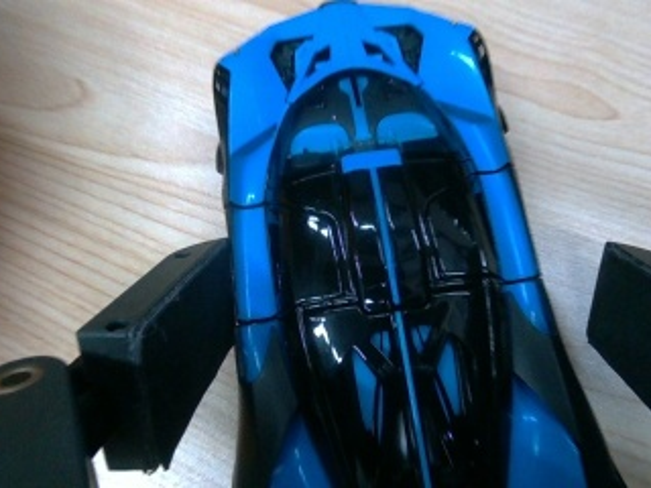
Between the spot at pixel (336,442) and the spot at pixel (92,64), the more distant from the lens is the spot at pixel (92,64).
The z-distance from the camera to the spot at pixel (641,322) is seventy-two millimetres.
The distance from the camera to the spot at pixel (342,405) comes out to sixty-eight millimetres.
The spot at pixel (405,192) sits seventy-seven millimetres from the camera.
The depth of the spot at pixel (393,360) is sixty-eight millimetres.
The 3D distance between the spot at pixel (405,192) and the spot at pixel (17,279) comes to one hundred seven millimetres.
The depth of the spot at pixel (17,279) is one hundred twenty-three millimetres.
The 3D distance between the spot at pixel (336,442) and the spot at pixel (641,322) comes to fifty-six millimetres.
